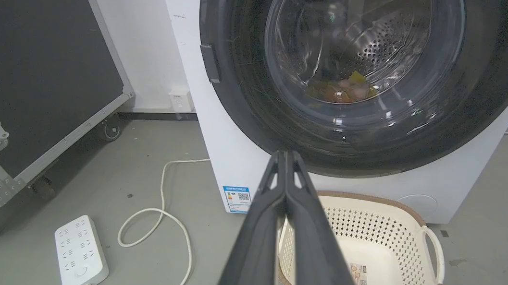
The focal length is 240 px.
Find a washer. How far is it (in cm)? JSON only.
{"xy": [357, 70], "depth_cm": 43.7}
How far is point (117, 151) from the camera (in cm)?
101.1
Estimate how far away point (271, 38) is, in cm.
39.7
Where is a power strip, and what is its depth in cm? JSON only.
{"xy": [84, 269], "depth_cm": 56.5}
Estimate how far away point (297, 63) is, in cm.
43.7
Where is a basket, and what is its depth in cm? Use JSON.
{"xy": [380, 230], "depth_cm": 58.4}
